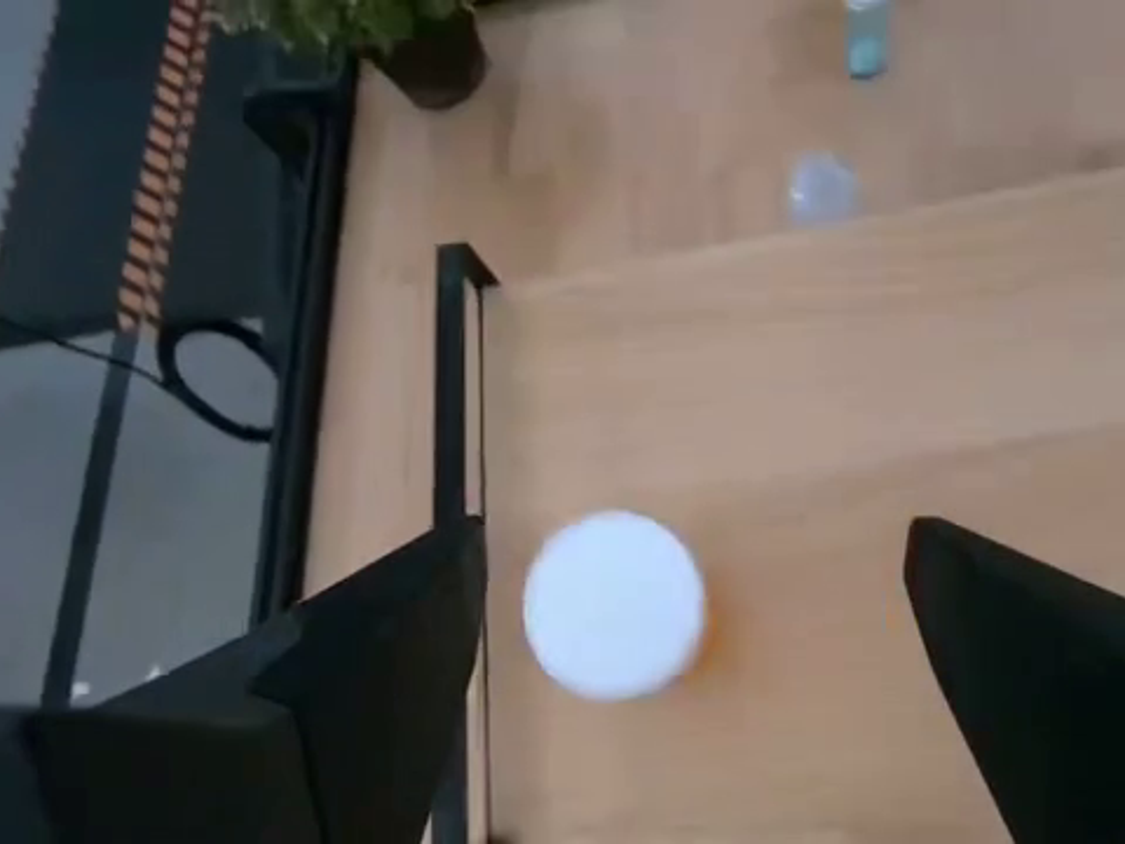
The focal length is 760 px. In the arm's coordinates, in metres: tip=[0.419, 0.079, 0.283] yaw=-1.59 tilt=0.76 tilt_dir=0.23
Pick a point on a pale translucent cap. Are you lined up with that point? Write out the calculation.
Pale translucent cap: pixel (615, 599)
Going straight down, the gripper lands at: (766, 657)
Offset right in the picture ≈ -0.031 m
Offset up in the picture ≈ 0.008 m
Picture right, in the arm's axes = (cos(yaw), sin(yaw)) = (cos(-1.59), sin(-1.59)) = (-0.019, -1.000)
Picture up, in the arm's axes = (-sin(yaw), cos(yaw)) = (1.000, -0.019)
Move = offset right · picture right + offset up · picture up = -0.031 · (-0.019, -1.000) + 0.008 · (1.000, -0.019) = (0.009, 0.031) m
Goal = tip + move = (0.419, 0.079) + (0.009, 0.031) = (0.428, 0.110) m
Distance to move = √(0.009² + 0.031²) = 0.032 m
Lined up (within 0.02 m)? 0.032 ≥ 0.02, so no
